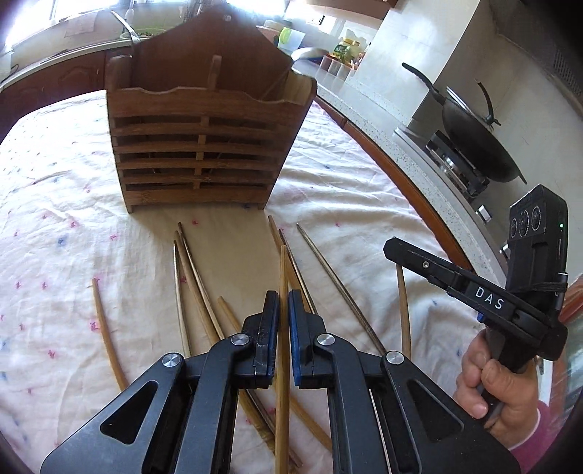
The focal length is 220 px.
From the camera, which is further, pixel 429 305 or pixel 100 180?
pixel 429 305

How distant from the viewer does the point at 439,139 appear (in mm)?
464

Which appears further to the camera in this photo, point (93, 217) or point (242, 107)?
point (93, 217)

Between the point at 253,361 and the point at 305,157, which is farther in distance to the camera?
the point at 305,157

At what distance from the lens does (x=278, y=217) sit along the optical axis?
23.2 cm

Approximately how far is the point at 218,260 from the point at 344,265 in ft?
0.408

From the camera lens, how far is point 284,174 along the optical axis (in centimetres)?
27.9

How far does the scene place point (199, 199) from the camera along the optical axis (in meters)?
0.195

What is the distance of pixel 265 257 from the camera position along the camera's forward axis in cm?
19.7

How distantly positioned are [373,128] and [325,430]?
0.517m

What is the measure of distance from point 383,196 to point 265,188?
0.734 feet

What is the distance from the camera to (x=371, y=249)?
0.252 meters

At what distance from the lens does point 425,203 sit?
0.362 meters

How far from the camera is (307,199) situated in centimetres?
26.5

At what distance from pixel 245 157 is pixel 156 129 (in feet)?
0.248

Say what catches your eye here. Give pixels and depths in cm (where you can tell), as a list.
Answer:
- tabletop [55,204]
- wooden holder [204,146]: 15.0 cm

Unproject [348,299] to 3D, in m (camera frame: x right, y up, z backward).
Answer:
(0.063, -0.056, -0.198)

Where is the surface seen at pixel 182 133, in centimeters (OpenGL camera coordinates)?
(-6.9, 7.4, -13.6)
